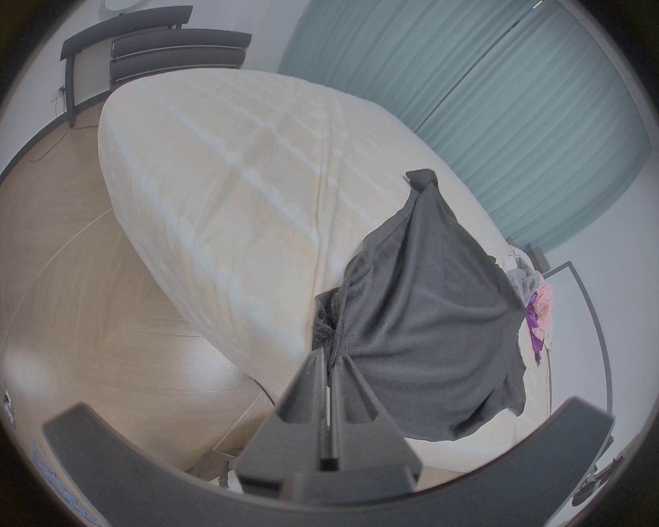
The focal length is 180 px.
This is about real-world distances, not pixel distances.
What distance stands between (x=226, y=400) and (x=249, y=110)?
57.1cm

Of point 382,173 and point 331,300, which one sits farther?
point 382,173

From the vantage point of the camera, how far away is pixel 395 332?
0.421ft

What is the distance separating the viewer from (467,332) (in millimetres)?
184

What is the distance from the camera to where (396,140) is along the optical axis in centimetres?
46.9

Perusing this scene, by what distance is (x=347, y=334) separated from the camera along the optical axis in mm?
112

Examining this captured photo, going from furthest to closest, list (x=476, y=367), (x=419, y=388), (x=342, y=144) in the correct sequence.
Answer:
(x=342, y=144) → (x=476, y=367) → (x=419, y=388)

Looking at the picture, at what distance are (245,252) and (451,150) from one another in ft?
5.693

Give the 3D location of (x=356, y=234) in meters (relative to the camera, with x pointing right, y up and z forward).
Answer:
(0.025, 0.027, 0.165)

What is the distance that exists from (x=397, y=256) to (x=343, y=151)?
0.579ft

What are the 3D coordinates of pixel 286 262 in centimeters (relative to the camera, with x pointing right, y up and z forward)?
(-2.9, 0.0, 12.1)

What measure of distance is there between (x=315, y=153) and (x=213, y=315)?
204 mm

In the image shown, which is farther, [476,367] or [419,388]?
[476,367]

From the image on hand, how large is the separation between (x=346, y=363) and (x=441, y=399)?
131 millimetres

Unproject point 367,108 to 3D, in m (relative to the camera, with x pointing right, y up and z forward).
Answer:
(0.169, 0.683, 0.621)

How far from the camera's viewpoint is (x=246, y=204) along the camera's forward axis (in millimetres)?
126

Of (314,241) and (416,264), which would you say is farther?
(416,264)

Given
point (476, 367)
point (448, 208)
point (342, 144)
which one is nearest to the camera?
point (476, 367)

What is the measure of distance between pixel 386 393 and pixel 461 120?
1767mm

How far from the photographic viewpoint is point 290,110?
0.238 metres

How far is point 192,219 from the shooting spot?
104mm

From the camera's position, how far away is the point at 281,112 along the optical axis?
22.1 cm

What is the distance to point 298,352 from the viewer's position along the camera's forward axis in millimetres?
105
